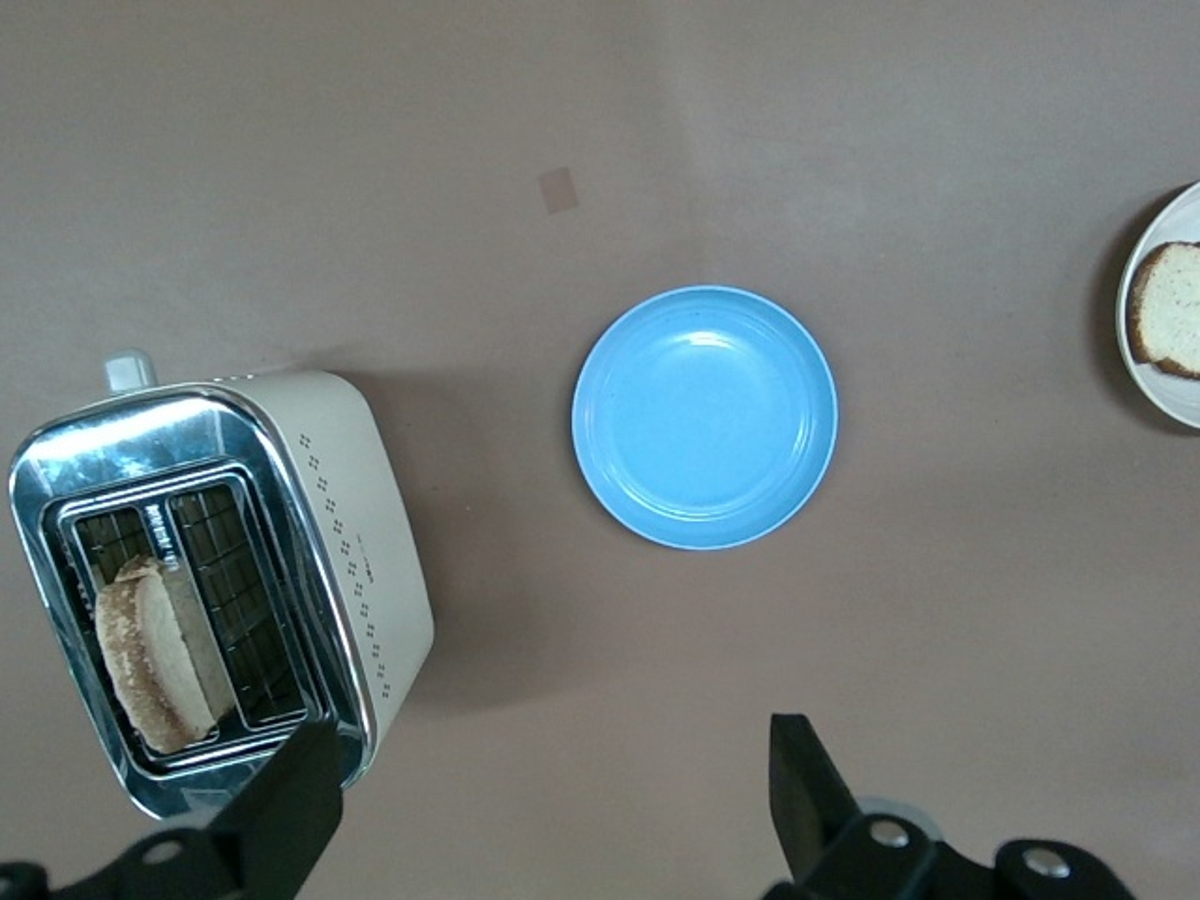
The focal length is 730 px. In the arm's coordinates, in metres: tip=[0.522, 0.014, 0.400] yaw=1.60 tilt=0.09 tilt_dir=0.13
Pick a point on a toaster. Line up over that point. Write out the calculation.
Toaster: pixel (252, 479)
Going straight down, the gripper lands at: (587, 449)
Error right in the image ~ -0.176 m
Error up in the image ~ 0.016 m (measured in the arm's xy plane; from this camera angle, the point appears below the landing spot)
Image right, in the arm's axes = (cos(yaw), sin(yaw)) = (cos(1.60), sin(1.60)) = (-0.029, 1.000)
Image up, in the arm's axes = (-sin(yaw), cos(yaw)) = (-1.000, -0.029)
Move = error right * image right + error up * image up = -0.176 * (-0.029, 1.000) + 0.016 * (-1.000, -0.029) = (-0.011, -0.176) m
New position = tip + move = (0.522, 0.014) + (-0.011, -0.176) = (0.511, -0.162) m
Distance to move = sqrt((-0.011)**2 + (-0.176)**2) = 0.176 m
Lined up to begin with (within 0.02 m)? 0.176 >= 0.02, so no
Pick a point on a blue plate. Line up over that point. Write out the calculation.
Blue plate: pixel (705, 398)
Going straight down, the gripper lands at: (587, 449)
Error right in the image ~ 0.091 m
Error up in the image ~ 0.035 m
Image right, in the arm's axes = (cos(yaw), sin(yaw)) = (cos(1.60), sin(1.60)) = (-0.029, 1.000)
Image up, in the arm's axes = (-sin(yaw), cos(yaw)) = (-1.000, -0.029)
Move = error right * image right + error up * image up = 0.091 * (-0.029, 1.000) + 0.035 * (-1.000, -0.029) = (-0.038, 0.090) m
New position = tip + move = (0.522, 0.014) + (-0.038, 0.090) = (0.484, 0.104) m
Distance to move = sqrt((-0.038)**2 + 0.090**2) = 0.098 m
Lined up to begin with (within 0.02 m)? 0.098 >= 0.02, so no
